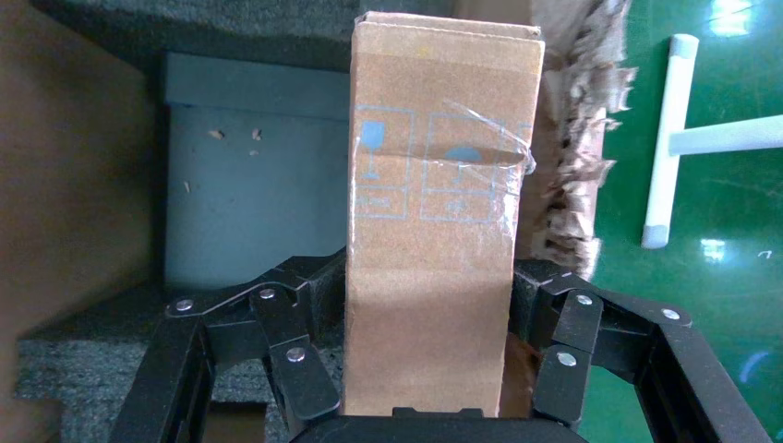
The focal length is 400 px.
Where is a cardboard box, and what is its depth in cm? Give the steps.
Position in the image: (444, 71)
Endpoints: (349, 212), (516, 222)
Apparent span = √((516 - 349)² + (222 - 212)²) = 167 px
True span ≈ 5.0 cm
Distance from the camera = focal length · true span / apparent span = 400 · 5.0 / 167 = 12.0 cm
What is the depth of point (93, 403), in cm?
26.4
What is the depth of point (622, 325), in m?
0.104
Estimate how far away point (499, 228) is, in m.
0.121
